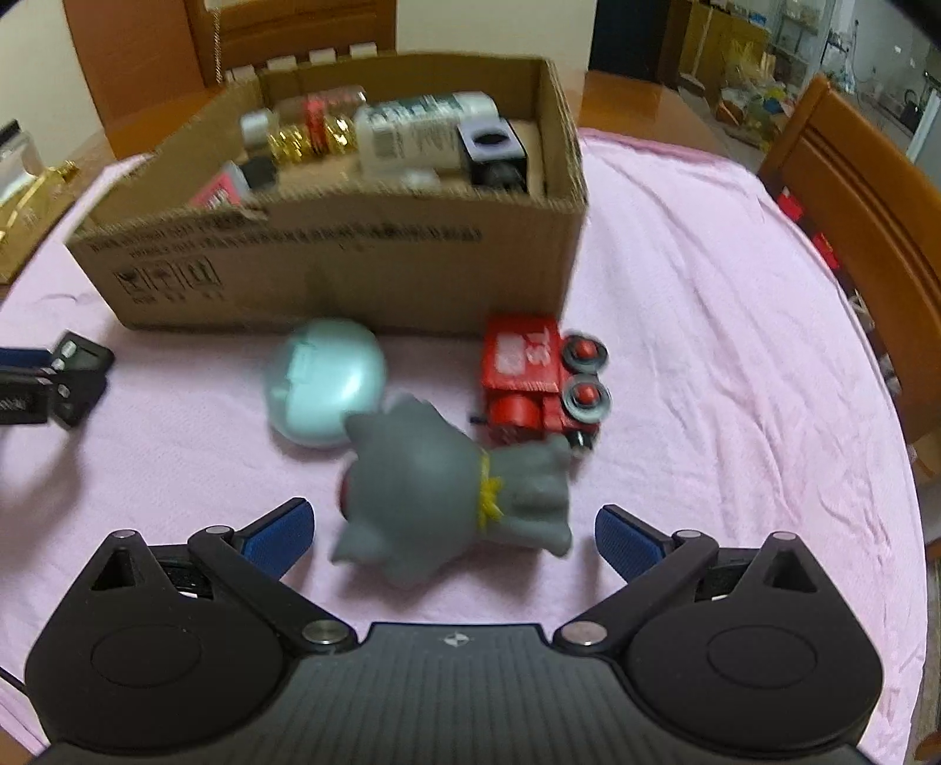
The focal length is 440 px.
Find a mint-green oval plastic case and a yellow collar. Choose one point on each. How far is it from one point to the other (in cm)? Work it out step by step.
Mint-green oval plastic case: pixel (324, 383), depth ≈ 16.7 cm
Yellow collar: pixel (489, 498), depth ≈ 13.0 cm
Difference in the image plane ≈ 7.2 cm
Depth difference = 16.7 - 13.0 = 3.7 cm
Total distance = sqrt(difference in the image plane^2 + depth difference^2) = sqrt(7.2^2 + 3.7^2) = 8.1 cm
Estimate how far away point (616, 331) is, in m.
0.208
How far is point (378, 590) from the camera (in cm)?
15.0
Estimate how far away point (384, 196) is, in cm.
13.6
